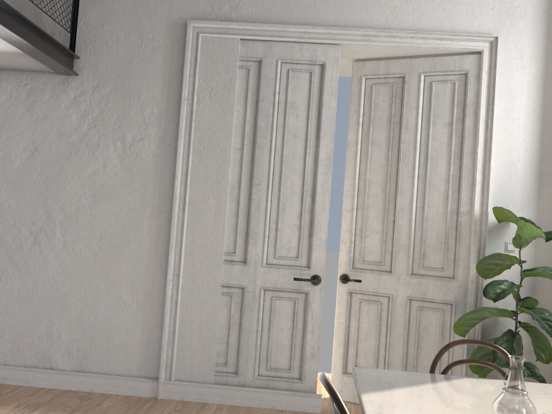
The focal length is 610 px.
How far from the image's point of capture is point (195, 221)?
476 centimetres

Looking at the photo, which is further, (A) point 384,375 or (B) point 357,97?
(B) point 357,97

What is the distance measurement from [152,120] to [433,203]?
230 centimetres

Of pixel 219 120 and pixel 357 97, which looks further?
pixel 357 97

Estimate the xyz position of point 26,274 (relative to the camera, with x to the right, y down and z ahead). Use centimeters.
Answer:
(-196, 53, 483)

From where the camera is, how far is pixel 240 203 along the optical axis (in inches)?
188

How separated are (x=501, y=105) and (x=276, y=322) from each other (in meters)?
2.38

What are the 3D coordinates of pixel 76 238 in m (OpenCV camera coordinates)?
(-1.56, 0.25, 4.81)

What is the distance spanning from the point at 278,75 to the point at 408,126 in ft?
3.65

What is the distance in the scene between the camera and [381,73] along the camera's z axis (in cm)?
503

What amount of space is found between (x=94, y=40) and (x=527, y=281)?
12.5 feet

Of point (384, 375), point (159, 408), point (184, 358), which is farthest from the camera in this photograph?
point (184, 358)

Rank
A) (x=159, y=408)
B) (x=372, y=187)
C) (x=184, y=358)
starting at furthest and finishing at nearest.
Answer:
(x=372, y=187), (x=184, y=358), (x=159, y=408)

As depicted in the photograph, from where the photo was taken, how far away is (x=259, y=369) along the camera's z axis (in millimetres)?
4712

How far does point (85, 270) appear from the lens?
480 cm

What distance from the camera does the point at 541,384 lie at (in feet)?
8.47

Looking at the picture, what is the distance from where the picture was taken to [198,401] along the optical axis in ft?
15.3

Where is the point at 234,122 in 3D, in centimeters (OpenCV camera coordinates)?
(-33, -66, 481)

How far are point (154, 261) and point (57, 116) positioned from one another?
4.55ft

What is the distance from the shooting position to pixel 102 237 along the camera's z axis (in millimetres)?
4798

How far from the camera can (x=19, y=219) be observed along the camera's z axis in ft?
15.9

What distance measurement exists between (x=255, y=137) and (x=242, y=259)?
37.7 inches
